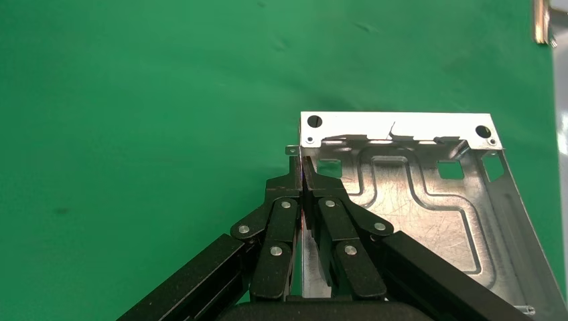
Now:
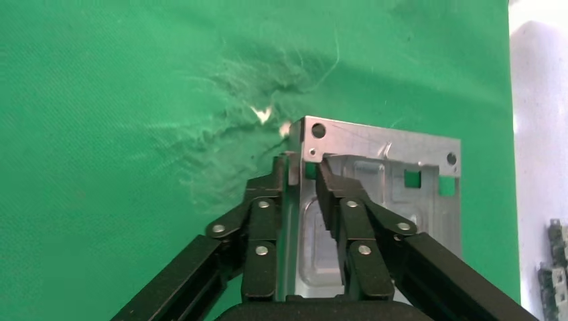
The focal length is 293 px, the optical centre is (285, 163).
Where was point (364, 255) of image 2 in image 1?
on the gripper
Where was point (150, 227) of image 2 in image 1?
hidden
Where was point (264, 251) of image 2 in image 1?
on the gripper
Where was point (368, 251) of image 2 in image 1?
on the gripper
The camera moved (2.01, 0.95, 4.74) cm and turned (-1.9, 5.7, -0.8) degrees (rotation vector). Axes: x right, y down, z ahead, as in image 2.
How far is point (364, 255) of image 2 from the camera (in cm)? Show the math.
In image 1: it moves with the camera, so can't triangulate
Depth by eye ~ 8.3 cm
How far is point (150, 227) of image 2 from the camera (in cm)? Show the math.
In image 1: hidden, so can't triangulate
Depth by eye ~ 15.0 cm
